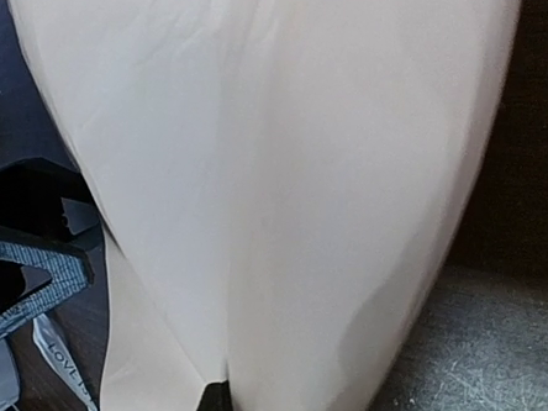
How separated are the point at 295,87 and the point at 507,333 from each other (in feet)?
0.352

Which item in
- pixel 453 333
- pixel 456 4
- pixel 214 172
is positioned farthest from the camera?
pixel 214 172

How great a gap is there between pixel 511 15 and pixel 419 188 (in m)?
0.060

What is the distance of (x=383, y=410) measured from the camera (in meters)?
0.146

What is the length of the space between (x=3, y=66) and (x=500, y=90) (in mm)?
405

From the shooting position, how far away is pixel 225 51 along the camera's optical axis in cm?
14.8

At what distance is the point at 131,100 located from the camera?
169 mm

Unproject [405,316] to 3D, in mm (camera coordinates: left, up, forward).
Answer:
(-44, -37, 133)

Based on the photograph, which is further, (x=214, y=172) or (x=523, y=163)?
(x=214, y=172)

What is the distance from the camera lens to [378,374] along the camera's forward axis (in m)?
0.143

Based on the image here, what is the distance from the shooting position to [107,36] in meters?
0.170

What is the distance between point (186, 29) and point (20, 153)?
240mm

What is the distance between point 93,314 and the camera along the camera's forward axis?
26.2cm

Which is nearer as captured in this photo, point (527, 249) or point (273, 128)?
point (527, 249)

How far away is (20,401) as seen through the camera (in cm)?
42.6

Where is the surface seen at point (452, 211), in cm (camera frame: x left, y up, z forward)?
(-5.5, -0.2, 12.2)

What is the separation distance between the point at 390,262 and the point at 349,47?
6.8 cm

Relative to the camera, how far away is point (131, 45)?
0.546 ft

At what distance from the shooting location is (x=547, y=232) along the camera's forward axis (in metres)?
0.108

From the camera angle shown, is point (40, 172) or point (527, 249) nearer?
point (527, 249)

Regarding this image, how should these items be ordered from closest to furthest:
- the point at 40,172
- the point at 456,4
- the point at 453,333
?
the point at 456,4 < the point at 453,333 < the point at 40,172

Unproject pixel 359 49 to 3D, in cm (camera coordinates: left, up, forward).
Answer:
(-2.8, 4.8, 12.3)

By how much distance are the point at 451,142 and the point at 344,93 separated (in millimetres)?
36
